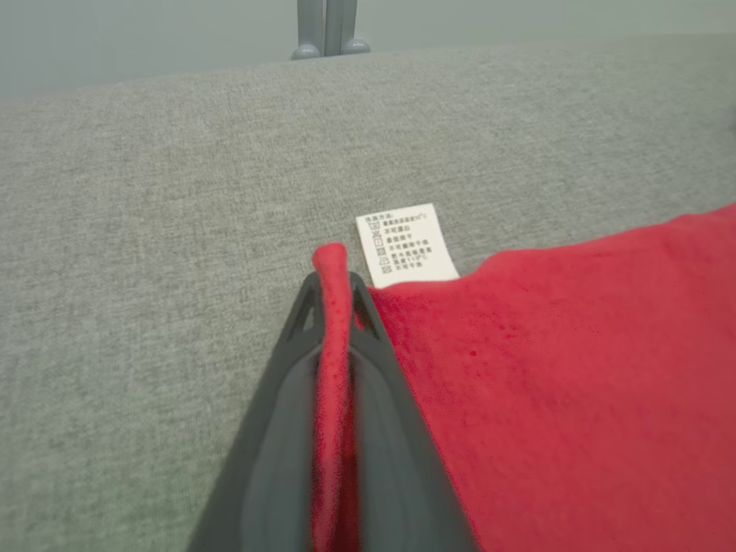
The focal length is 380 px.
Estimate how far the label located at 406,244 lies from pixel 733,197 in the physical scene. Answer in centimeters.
That's roughly 14 centimeters.
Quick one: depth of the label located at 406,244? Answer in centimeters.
Roughly 12 centimeters.
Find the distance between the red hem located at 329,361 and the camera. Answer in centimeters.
About 8 centimeters.
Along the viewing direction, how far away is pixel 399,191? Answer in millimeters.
It's roughly 133 millimeters from the lens.
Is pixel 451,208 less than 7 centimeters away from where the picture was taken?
No.
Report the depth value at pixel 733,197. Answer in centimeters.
Around 15 centimeters.
